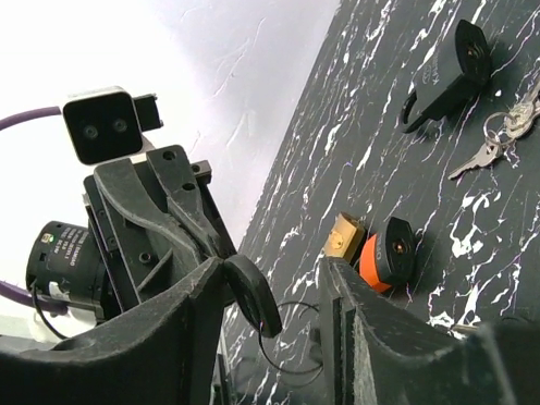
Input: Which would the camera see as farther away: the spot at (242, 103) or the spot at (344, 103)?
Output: The spot at (242, 103).
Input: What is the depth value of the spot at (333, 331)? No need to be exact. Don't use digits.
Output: One hundred four millimetres.
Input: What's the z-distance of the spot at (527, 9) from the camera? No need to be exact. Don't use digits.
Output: Two hundred seventy-one millimetres.
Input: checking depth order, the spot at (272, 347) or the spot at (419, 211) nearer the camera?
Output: The spot at (419, 211).
